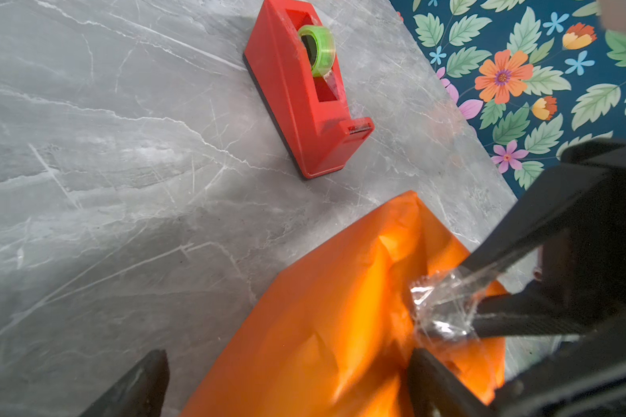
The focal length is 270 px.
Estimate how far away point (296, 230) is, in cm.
24.3
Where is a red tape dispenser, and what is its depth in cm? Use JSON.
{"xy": [290, 56], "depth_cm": 24.0}
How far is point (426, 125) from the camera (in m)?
0.432
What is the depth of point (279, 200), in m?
0.246
